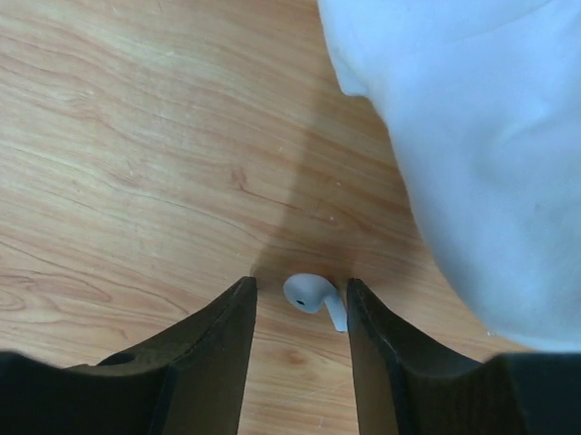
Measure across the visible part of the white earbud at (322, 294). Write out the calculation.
Actual span ≈ 1.4 cm
Endpoints: (312, 312), (329, 282)
Apparent span = sqrt((329 - 312)^2 + (312 - 282)^2) = 34 px
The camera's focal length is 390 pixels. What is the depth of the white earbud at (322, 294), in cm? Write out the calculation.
Distance = focal length * actual span / apparent span = 390 * 1.4 / 34 = 16.1 cm
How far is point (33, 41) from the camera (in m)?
0.12
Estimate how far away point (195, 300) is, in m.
0.16
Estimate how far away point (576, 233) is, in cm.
7.9
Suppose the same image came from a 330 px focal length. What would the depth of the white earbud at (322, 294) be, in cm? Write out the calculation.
Distance = focal length * actual span / apparent span = 330 * 1.4 / 34 = 13.6 cm
